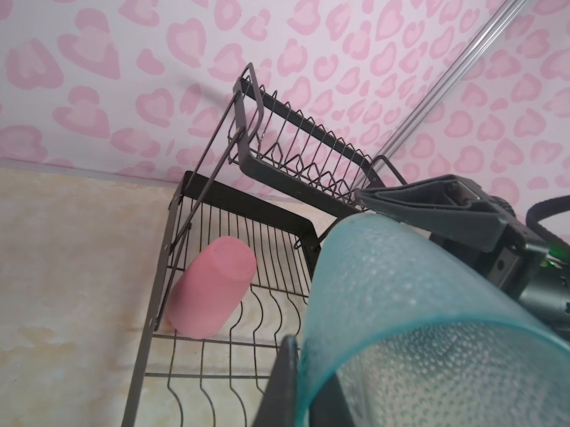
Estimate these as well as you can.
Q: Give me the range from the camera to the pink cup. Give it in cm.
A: It's roughly 29.7 cm from the lens.
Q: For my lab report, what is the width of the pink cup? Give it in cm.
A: About 7.0 cm across.
